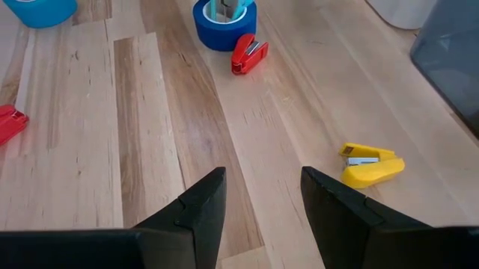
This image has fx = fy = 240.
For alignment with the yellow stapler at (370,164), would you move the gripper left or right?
Looks like right.
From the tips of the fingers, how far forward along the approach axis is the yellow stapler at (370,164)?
47 millimetres forward.
